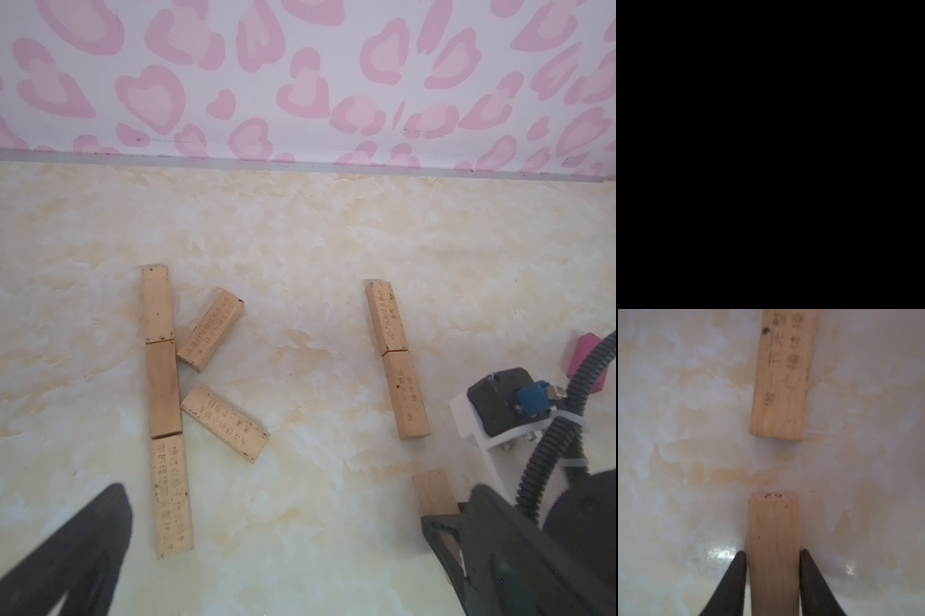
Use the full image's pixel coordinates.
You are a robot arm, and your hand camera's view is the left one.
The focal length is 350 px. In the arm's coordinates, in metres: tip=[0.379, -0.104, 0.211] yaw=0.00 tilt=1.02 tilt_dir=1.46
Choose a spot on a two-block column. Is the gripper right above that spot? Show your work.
Two-block column: at (396, 357)
Spot straight below the gripper: (251, 519)
Error right in the picture: about 0.131 m
Error up in the picture: about 0.127 m
Picture right, in the arm's axes = (cos(yaw), sin(yaw)) = (cos(0.00), sin(0.00)) = (1.000, 0.000)
Picture up, in the arm's axes = (-sin(yaw), cos(yaw)) = (0.000, 1.000)
Move = error right * picture right + error up * picture up = 0.131 * (1.000, 0.000) + 0.127 * (0.000, 1.000) = (0.131, 0.127) m
New position = tip + move = (0.379, -0.104) + (0.131, 0.127) = (0.510, 0.023) m
Distance to move = sqrt(0.131^2 + 0.127^2) = 0.182 m
Lined up (within 0.02 m)? 0.182 >= 0.02, so no
